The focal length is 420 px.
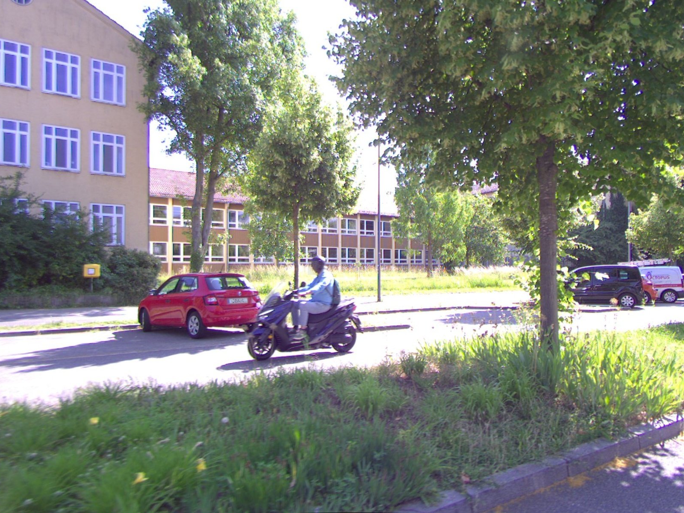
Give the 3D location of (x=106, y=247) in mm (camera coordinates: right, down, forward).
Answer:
(-9942, -350, 18089)

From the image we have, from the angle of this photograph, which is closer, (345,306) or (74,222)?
(345,306)

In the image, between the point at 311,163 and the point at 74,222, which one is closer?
the point at 311,163

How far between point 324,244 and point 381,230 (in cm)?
911

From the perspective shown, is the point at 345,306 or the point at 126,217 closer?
the point at 345,306

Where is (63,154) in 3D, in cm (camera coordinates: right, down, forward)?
(-1375, -486, 2123)

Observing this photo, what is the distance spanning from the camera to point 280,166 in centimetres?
1053

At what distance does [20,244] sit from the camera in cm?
1529

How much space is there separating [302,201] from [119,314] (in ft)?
23.8

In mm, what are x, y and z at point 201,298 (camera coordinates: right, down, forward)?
(-3113, 905, 9462)

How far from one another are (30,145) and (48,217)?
540 cm

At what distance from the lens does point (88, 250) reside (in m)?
17.2

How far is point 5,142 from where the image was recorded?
2023 centimetres

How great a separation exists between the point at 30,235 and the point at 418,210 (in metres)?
25.5

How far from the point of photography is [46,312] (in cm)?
1405

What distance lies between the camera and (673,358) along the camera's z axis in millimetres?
4687

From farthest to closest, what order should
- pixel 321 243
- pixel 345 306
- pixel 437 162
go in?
1. pixel 321 243
2. pixel 345 306
3. pixel 437 162

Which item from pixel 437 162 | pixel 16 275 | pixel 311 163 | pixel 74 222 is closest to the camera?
pixel 437 162

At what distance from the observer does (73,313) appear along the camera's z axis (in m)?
13.9

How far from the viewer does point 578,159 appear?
177 inches

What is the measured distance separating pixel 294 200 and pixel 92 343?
18.8ft

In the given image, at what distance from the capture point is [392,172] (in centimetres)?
604

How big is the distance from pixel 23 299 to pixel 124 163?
9.64 metres
